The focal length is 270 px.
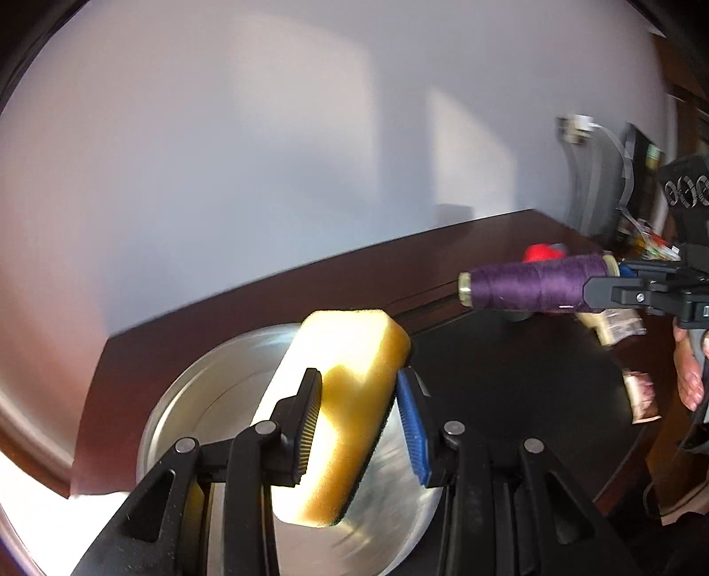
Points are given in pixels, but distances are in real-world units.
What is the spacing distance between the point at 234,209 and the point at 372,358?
0.380 metres

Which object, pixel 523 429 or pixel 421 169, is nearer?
pixel 523 429

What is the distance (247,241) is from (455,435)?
0.447 metres

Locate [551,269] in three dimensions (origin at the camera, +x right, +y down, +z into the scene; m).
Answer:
(0.134, -0.023, 0.150)

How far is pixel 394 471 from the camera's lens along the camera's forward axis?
204mm

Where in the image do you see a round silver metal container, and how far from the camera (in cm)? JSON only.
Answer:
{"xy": [186, 399], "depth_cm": 23.4}

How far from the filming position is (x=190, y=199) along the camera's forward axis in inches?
13.95

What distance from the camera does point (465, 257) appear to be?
471 mm

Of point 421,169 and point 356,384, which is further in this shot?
point 421,169

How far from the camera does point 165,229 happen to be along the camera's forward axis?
14.19 inches

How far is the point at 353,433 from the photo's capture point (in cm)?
11.9

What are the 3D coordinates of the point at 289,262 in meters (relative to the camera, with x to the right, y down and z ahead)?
(-0.125, -0.077, 0.496)

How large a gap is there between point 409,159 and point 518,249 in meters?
0.281

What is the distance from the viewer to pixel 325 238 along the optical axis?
19.48 inches

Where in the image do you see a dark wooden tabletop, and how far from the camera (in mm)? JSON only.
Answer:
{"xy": [266, 301], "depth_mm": 437}

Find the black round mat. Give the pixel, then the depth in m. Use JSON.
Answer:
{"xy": [510, 390], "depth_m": 0.252}

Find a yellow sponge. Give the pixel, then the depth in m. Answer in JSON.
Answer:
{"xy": [350, 377], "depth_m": 0.135}

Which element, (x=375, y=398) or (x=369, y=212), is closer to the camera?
(x=375, y=398)

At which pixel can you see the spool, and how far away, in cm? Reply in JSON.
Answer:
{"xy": [536, 284], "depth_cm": 15.4}

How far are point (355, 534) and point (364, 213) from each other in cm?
48.7

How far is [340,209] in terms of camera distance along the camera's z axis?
0.471m

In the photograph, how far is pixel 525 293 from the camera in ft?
0.521
